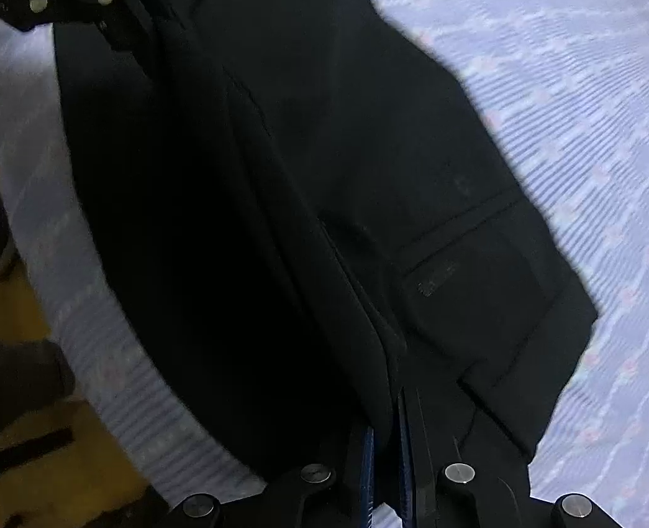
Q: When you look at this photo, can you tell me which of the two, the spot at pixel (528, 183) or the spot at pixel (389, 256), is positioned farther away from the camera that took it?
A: the spot at pixel (528, 183)
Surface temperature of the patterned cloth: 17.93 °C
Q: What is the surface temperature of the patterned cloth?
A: The patterned cloth's surface temperature is 17.93 °C.
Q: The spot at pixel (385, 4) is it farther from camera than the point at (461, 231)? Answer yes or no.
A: yes
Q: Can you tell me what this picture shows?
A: A black garment lies on a pale blue and white patterned cloth, with dark gripper parts along the bottom and at the top left corner.
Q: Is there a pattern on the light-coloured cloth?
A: Yes, it's patterned.
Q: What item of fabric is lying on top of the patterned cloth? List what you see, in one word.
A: Garment
